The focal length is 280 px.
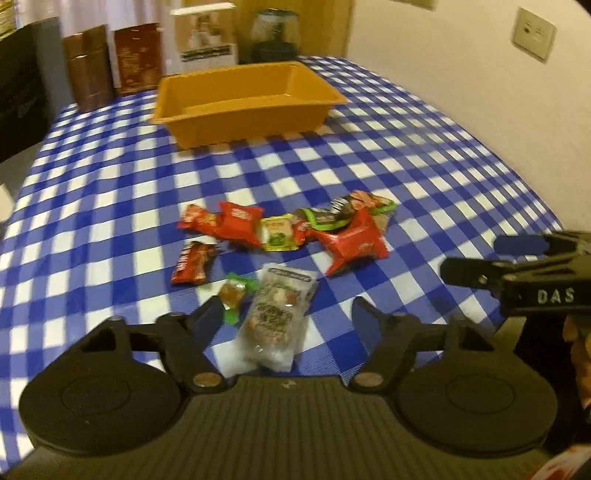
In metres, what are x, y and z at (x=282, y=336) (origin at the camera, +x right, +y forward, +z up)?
(-0.005, 0.185, -0.073)

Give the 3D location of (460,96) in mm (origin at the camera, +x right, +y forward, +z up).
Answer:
(394, 482, 311)

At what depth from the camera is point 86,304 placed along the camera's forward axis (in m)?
0.200

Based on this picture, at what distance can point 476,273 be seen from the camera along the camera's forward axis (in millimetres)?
138

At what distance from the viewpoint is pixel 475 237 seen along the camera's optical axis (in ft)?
0.947

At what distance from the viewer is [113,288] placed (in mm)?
216

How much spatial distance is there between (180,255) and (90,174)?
0.231 metres

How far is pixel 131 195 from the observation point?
297 mm

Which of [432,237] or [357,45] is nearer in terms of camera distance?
[432,237]

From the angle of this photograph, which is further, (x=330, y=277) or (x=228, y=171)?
(x=228, y=171)

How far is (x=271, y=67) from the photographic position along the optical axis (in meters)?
0.468

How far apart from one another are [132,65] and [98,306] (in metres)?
0.540

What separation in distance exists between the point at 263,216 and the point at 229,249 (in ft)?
0.183

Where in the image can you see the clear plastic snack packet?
(279, 314)

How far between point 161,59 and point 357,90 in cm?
46.1

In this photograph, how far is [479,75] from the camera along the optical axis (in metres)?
0.412

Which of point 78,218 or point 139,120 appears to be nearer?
point 78,218

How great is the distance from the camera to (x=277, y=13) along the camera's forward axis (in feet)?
1.648
